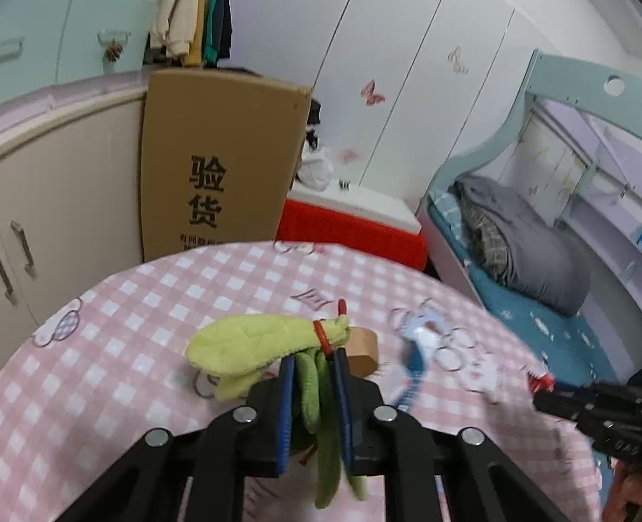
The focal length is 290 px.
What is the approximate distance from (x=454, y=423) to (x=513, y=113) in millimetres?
1740

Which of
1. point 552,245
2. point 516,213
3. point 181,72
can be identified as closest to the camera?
point 181,72

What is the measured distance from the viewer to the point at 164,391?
0.447ft

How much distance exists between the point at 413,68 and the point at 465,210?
2.519 ft

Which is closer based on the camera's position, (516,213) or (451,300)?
(451,300)

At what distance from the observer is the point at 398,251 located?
1350 mm

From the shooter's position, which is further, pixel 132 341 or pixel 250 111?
pixel 250 111

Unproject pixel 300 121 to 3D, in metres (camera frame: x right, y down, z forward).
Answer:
(-0.048, -0.353, 0.662)

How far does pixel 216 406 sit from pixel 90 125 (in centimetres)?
63.4

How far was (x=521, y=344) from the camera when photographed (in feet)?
0.94

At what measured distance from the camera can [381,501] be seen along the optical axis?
0.12 meters

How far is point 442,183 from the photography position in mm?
1487

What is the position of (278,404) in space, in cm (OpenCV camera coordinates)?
(-1.2, 4.2, 7.6)

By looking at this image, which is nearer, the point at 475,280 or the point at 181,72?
the point at 181,72

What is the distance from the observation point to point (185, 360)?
0.519 ft

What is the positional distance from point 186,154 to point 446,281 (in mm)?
1139

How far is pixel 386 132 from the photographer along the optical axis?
1.35 m

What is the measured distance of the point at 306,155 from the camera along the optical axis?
3.912 feet

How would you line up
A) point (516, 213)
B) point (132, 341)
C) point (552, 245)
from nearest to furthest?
point (132, 341) → point (552, 245) → point (516, 213)

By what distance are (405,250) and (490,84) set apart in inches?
42.49

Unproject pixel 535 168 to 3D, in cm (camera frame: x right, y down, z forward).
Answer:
(138.5, -63.4, 141.1)

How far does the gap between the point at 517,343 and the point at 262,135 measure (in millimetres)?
694

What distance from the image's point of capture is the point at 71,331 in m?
0.14
